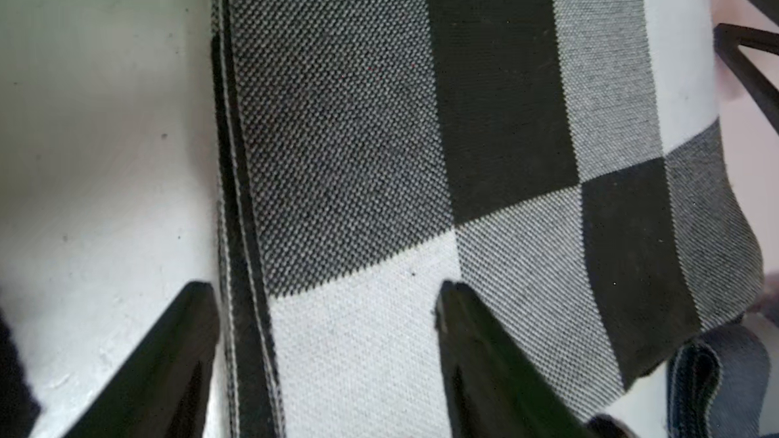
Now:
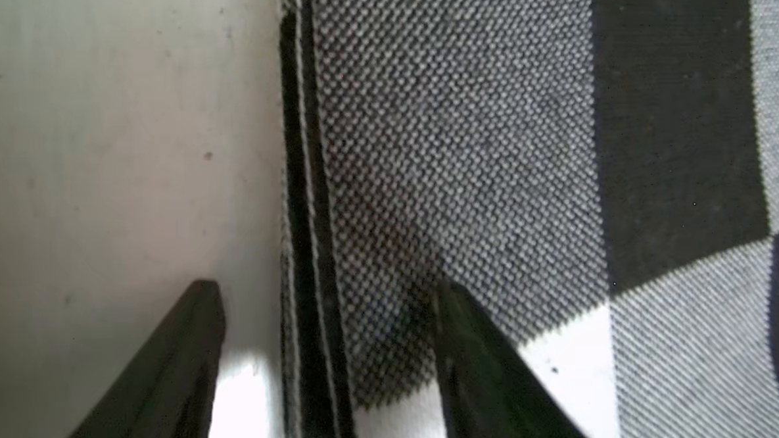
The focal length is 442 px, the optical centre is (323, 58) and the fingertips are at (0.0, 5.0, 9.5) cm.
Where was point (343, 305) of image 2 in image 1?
[258, 226]
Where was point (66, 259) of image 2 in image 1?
[64, 209]
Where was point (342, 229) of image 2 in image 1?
[255, 175]
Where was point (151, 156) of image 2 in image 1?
[123, 136]
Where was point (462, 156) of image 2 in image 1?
[340, 127]
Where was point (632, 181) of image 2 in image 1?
[468, 144]
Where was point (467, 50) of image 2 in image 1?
[339, 55]
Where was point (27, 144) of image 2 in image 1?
[36, 129]
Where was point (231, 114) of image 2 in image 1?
[179, 105]
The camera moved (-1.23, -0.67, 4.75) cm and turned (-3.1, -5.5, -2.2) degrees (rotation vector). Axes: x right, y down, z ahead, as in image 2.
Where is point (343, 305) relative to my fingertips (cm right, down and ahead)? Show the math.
In image 1: (258, 226)
Lens distortion: small
With the camera's turn undone = (258, 226) rotated by (3.1, 5.5, 2.2) degrees = (296, 196)
Shift in y = 196 - 305 = -109 px
Pixels from centre = 196 - 58 = 138 px
Depth = (focal length · move down - pixels from centre · move ahead) / shift = (442 · (-0.67) - 138 · 4.75) / (-109) = (-296.14 - 655.5) / (-109) = -951.64 / (-109) = 8.7 cm
Right of the camera ≈ 0.4 cm
Down from the camera ≈ 4.6 cm
Offset = (right, down, depth) - fingertips = (0.4, 4.6, 8.7) - (0.0, 5.0, 9.5) = (0.4, -0.4, -0.8) cm
Between the fingers? yes
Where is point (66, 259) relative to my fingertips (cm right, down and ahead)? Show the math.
In image 1: (64, 209)
Lens distortion: small
With the camera's turn undone = (64, 209) rotated by (3.1, 5.5, 2.2) degrees = (117, 168)
Shift in y = 168 - 259 = -91 px
Pixels from centre = 168 - 58 = 110 px
Depth = (focal length · move down - pixels from centre · move ahead) / shift = (442 · (-0.67) - 110 · 4.75) / (-91) = (-296.14 - 522.5) / (-91) = -818.64 / (-91) = 9.0 cm
Right of the camera ≈ -5.2 cm
Down from the camera ≈ 3.8 cm
Offset = (right, down, depth) - fingertips = (-5.2, 3.8, 9.0) - (0.0, 5.0, 9.5) = (-5.2, -1.2, -0.5) cm
Between the fingers? no
